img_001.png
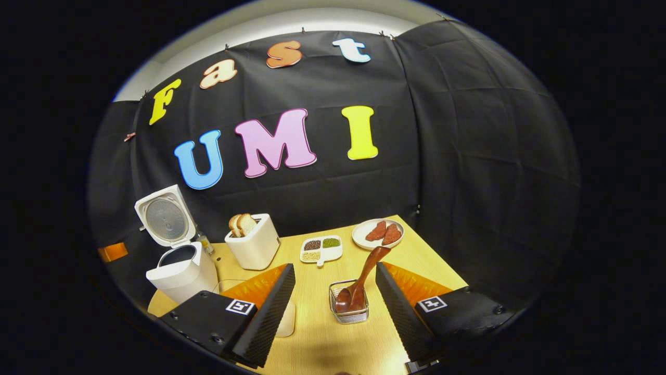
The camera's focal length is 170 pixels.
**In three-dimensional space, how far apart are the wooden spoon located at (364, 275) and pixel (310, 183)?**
59.7 cm

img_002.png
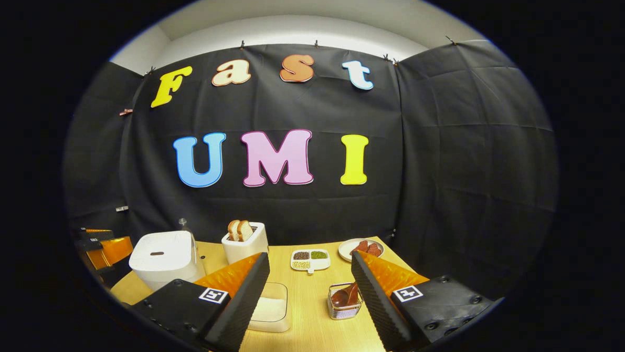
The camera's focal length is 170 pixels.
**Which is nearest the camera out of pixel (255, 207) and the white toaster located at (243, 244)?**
The white toaster located at (243, 244)

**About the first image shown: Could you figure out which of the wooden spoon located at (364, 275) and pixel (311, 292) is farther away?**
Pixel (311, 292)

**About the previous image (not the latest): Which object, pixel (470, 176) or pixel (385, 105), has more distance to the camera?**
Pixel (385, 105)

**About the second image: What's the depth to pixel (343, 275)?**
49.5 cm

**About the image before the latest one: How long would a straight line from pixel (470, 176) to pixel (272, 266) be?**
95.7 cm

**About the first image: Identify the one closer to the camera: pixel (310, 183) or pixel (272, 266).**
Pixel (272, 266)

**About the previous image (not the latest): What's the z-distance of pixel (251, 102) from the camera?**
62.4 cm

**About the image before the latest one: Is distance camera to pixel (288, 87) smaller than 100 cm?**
Yes

